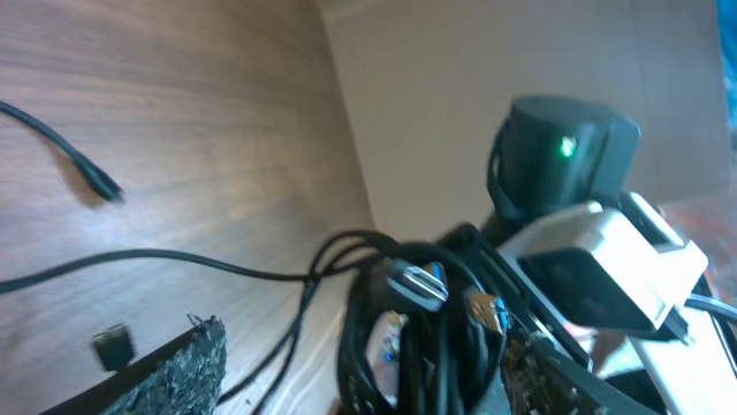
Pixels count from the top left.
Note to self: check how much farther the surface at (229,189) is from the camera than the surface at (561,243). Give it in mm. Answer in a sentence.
I'd say 282 mm.
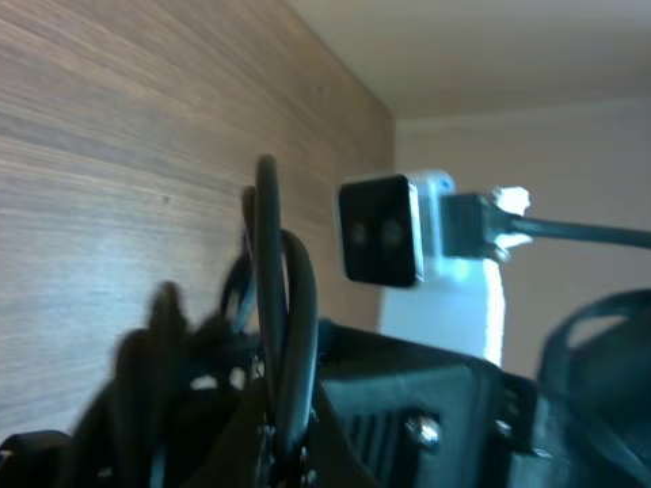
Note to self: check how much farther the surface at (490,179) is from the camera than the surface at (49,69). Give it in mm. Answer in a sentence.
I'd say 604 mm.
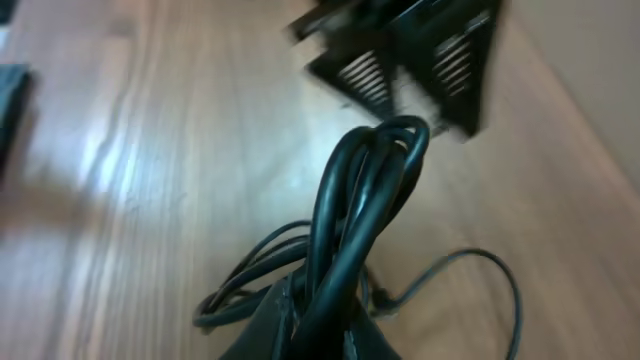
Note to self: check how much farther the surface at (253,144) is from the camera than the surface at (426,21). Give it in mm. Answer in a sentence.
I'd say 267 mm.
